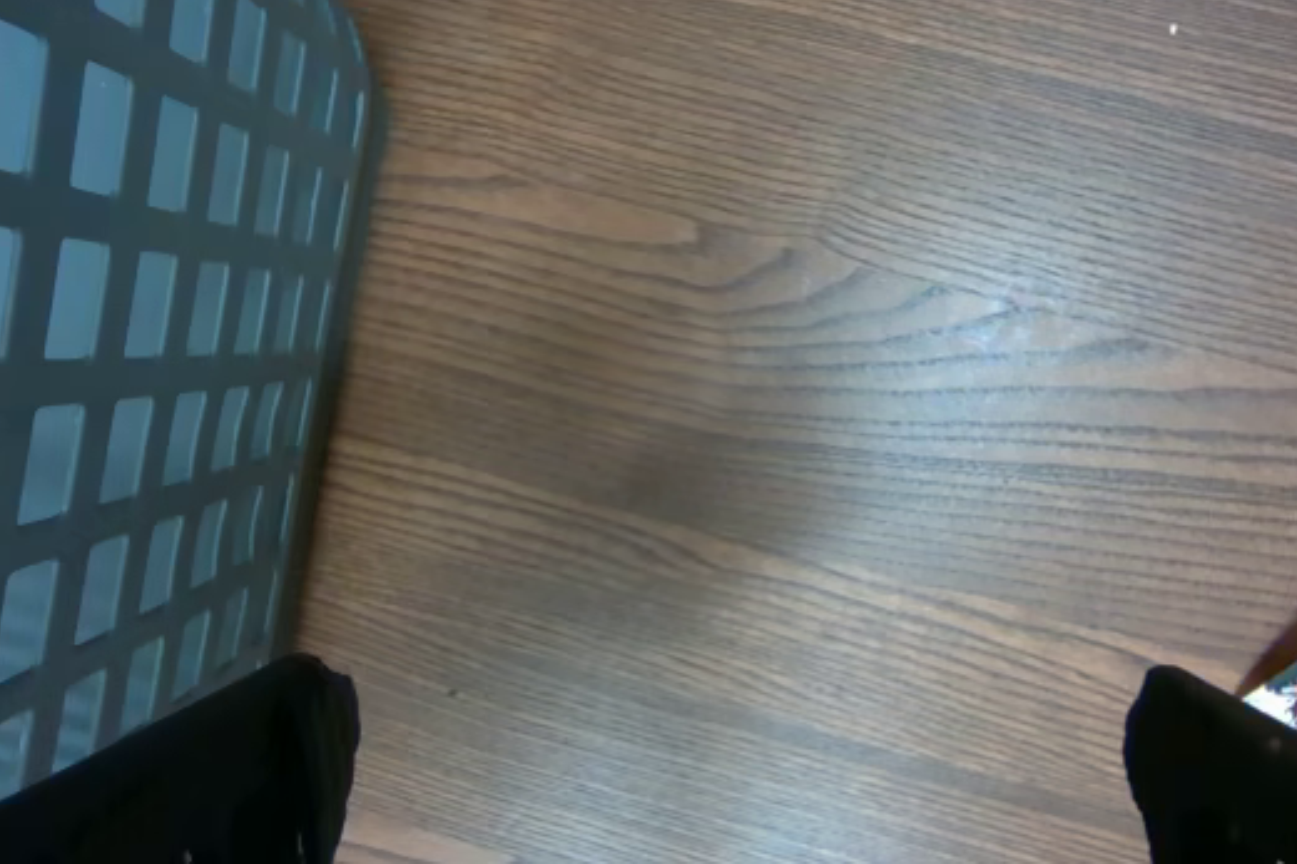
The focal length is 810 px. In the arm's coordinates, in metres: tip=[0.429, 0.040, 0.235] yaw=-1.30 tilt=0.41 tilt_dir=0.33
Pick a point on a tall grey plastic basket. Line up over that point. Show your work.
Tall grey plastic basket: pixel (155, 108)
Going straight down, the gripper lands at: (744, 471)
Gap right in the picture ≈ -0.139 m
Gap up in the picture ≈ 0.101 m
Picture right, in the arm's axes = (cos(yaw), sin(yaw)) = (cos(-1.30), sin(-1.30)) = (0.267, -0.964)
Picture up, in the arm's axes = (-sin(yaw), cos(yaw)) = (0.964, 0.267)
Move = gap right × picture right + gap up × picture up = -0.139 × (0.267, -0.964) + 0.101 × (0.964, 0.267) = (0.060, 0.161) m
New position = tip + move = (0.429, 0.040) + (0.060, 0.161) = (0.489, 0.201) m
Length of the move = √(0.060² + 0.161²) = 0.172 m
Lined up before the move (within 0.02 m)? 0.172 ≥ 0.02, so no
